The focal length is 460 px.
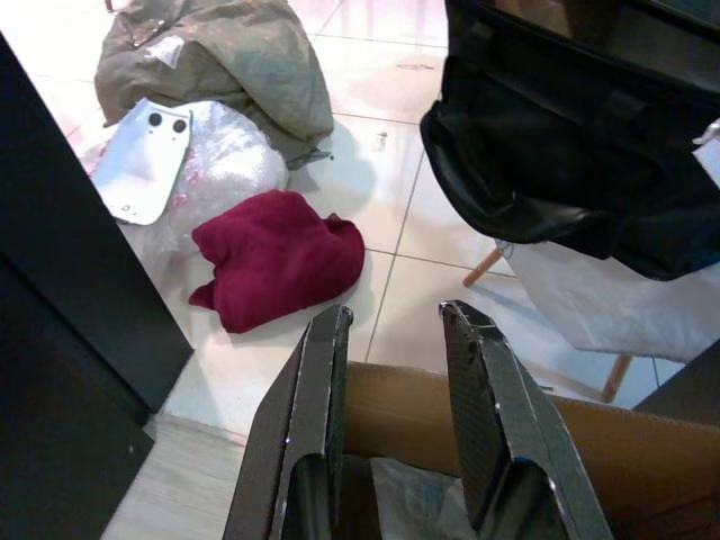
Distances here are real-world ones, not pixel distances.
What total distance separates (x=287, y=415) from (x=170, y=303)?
0.982 metres

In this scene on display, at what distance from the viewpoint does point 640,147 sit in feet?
1.464

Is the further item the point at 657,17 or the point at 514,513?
the point at 657,17

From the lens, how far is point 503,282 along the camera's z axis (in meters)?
1.011

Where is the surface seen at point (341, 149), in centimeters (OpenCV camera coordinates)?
(-6.9, -33.5, 131.9)

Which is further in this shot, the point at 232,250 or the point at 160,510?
the point at 232,250

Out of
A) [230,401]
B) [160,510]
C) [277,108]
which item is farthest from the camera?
[277,108]

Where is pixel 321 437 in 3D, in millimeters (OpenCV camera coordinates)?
(-7, 26, 69)

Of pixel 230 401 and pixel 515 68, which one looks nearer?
pixel 515 68

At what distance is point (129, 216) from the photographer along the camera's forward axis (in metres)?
0.866

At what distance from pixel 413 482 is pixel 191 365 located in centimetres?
49.5

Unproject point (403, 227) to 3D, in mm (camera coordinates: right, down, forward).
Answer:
(91, -93, 1120)

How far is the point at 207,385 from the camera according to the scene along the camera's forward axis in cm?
85.6

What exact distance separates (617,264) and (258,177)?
0.663m

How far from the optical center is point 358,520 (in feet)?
1.851

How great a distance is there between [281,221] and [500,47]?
1.651 ft

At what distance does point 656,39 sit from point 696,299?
31.7 centimetres

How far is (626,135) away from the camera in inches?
17.96

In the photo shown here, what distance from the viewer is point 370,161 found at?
1.281 metres

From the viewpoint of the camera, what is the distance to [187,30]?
103.4 centimetres

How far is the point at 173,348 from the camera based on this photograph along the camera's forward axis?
82.9 cm

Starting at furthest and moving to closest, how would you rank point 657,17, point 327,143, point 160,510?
point 327,143 → point 160,510 → point 657,17

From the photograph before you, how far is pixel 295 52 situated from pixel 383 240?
47.5 cm
